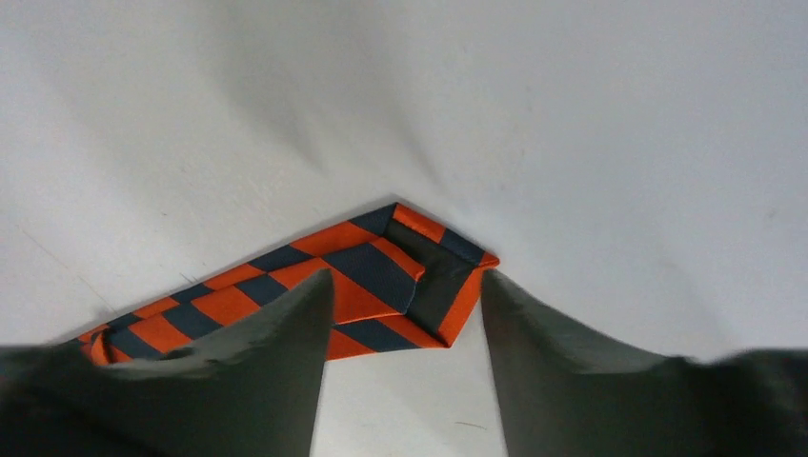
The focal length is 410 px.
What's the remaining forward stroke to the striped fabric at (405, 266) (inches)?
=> 0.7 in
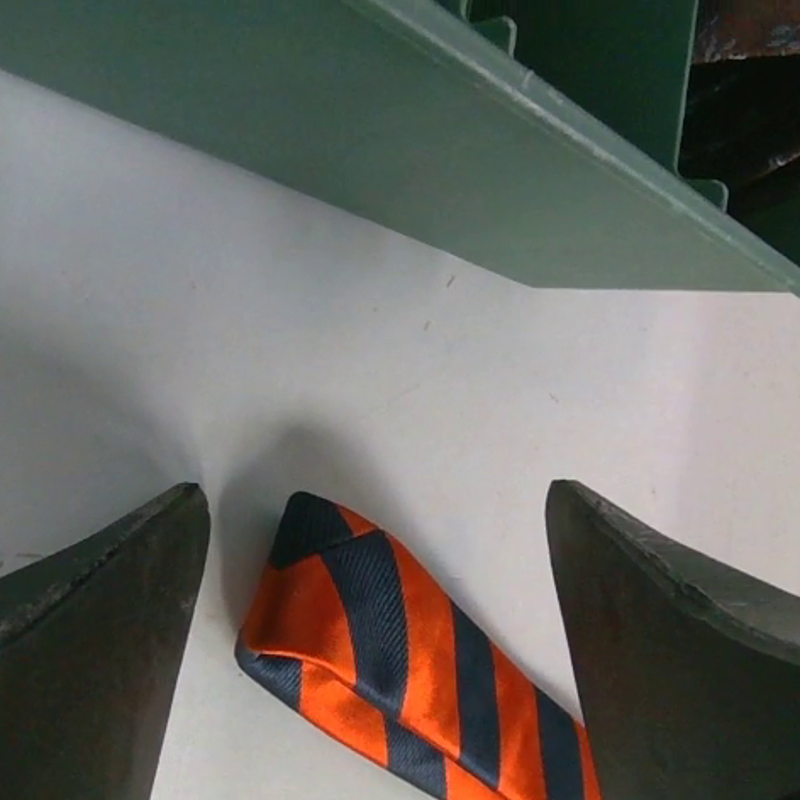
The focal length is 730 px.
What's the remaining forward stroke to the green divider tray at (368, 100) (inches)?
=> 0.6 in
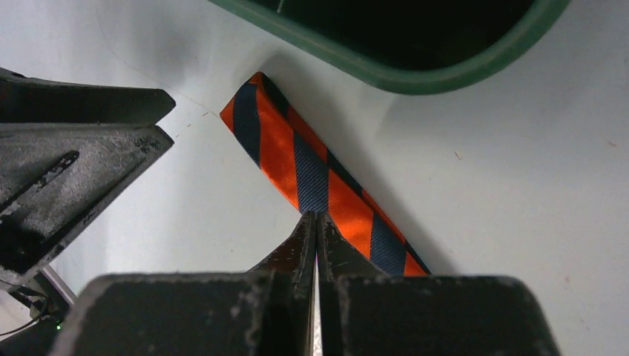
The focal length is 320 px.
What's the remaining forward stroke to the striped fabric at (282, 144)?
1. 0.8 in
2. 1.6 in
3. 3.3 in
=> 2. 1.6 in
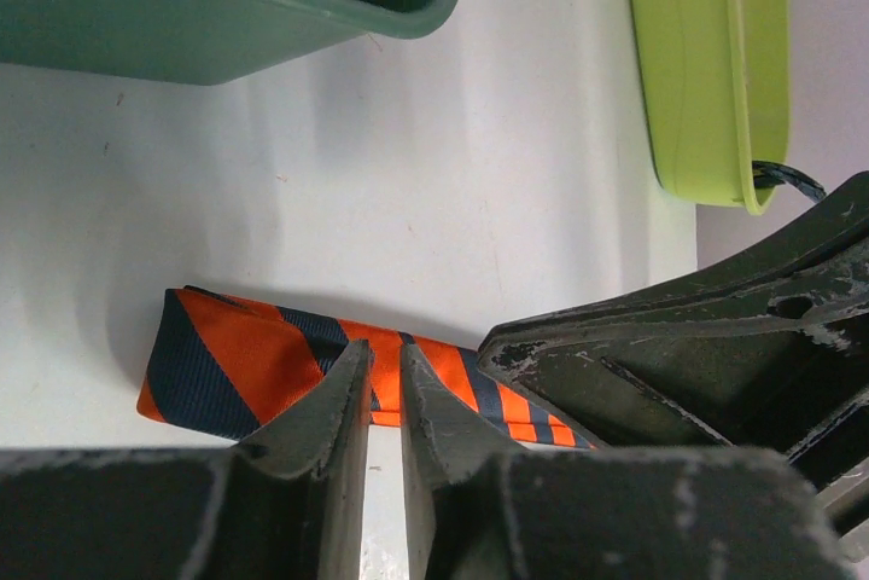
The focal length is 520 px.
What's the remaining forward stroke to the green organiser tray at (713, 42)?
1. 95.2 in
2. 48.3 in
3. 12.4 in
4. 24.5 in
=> 3. 12.4 in
